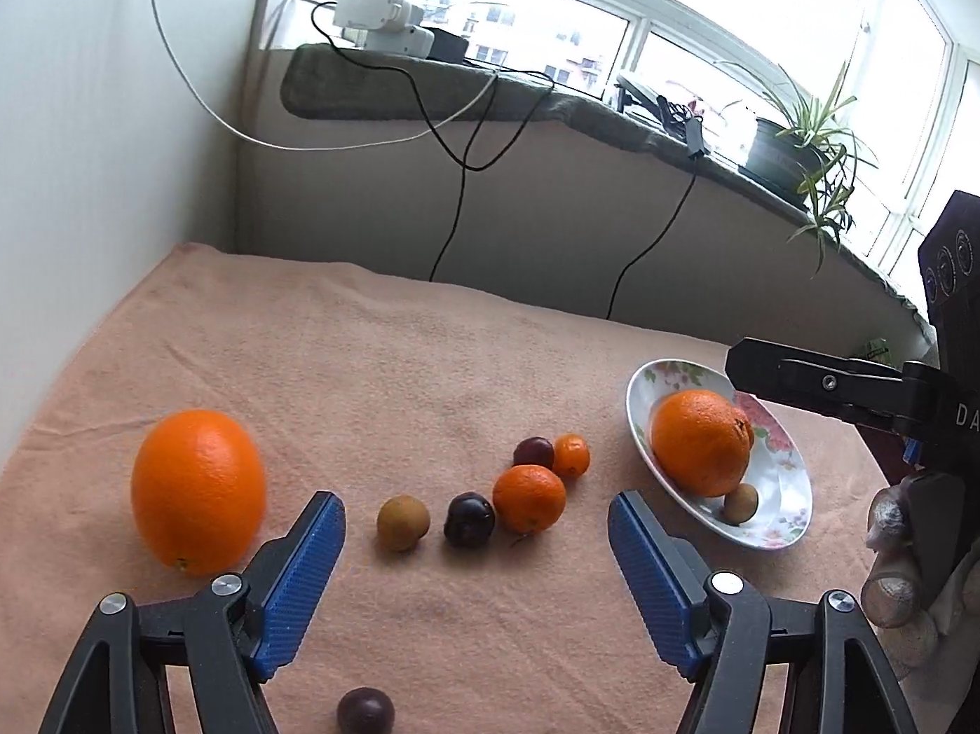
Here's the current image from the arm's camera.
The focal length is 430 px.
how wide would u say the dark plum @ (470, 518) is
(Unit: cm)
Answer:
2.4 centimetres
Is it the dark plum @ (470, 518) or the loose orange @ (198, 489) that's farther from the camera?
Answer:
the dark plum
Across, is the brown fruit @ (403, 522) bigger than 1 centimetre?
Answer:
yes
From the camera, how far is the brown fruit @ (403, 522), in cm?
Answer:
18.7 centimetres
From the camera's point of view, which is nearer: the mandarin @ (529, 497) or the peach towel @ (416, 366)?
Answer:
the mandarin
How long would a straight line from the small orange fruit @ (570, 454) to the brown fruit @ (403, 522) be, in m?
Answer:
0.108 metres
